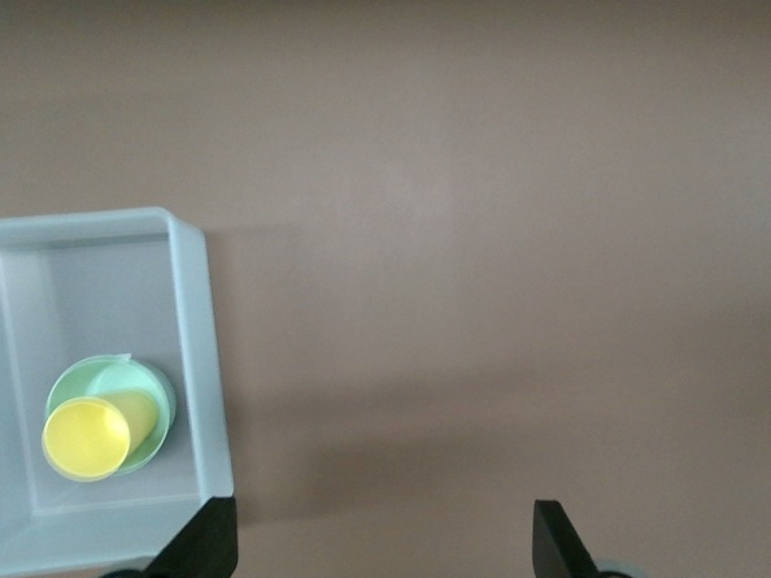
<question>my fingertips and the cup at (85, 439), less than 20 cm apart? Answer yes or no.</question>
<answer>No.</answer>
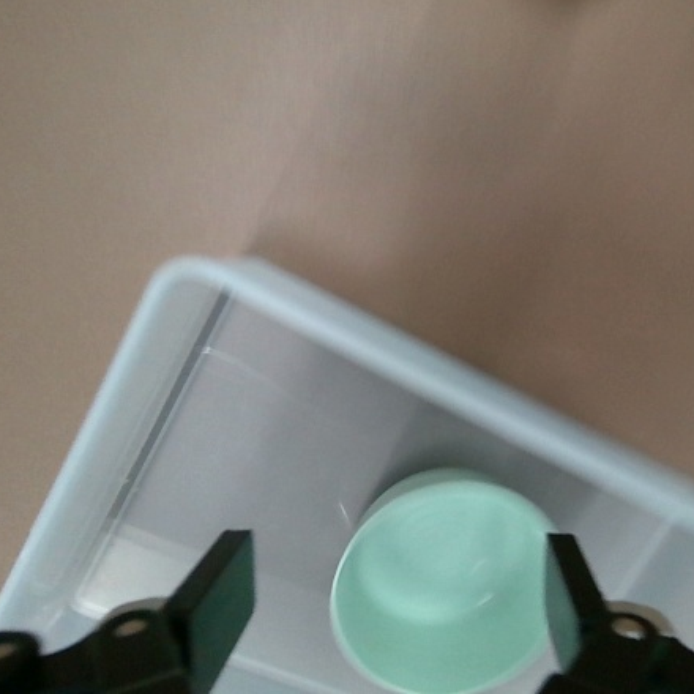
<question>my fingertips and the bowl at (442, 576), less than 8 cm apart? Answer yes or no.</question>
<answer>No.</answer>
